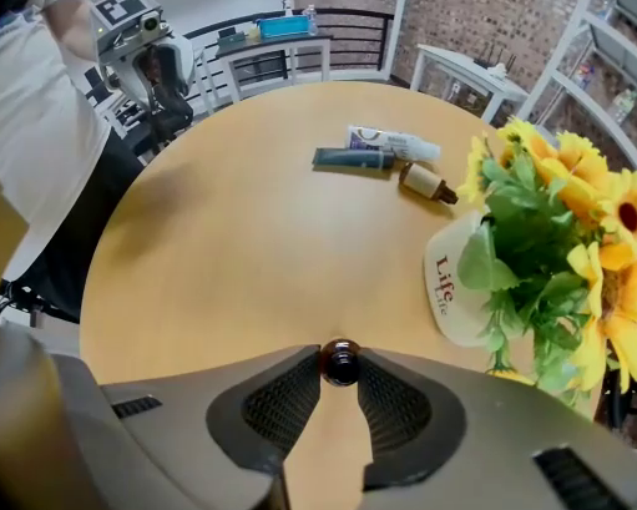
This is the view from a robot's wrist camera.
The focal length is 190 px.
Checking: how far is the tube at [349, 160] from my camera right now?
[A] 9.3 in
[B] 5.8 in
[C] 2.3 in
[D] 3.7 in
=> [A]
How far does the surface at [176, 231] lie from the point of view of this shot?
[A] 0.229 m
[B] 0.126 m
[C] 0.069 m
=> [A]
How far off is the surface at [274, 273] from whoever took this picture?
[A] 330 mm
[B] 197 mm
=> [B]
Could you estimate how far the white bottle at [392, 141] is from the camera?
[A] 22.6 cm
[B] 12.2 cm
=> [A]
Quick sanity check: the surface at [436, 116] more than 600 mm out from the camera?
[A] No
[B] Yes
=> [A]
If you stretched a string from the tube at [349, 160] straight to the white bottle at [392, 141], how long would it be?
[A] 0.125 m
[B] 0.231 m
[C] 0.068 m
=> [C]
